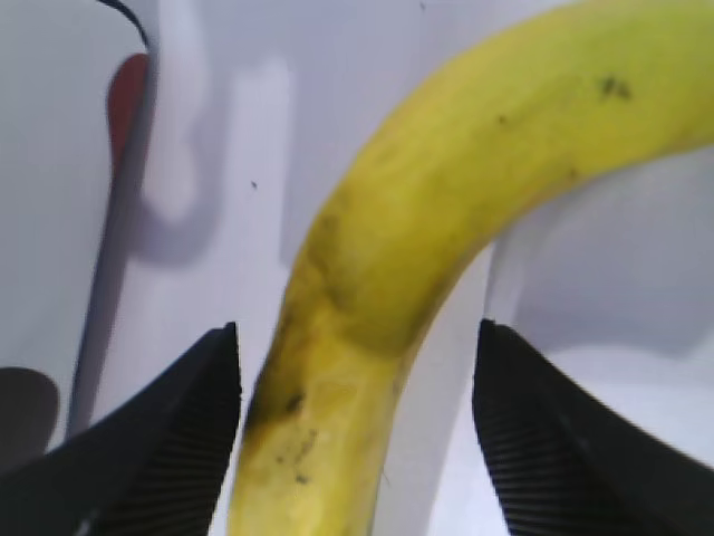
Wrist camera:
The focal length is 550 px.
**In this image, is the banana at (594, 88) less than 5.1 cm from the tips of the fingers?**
no

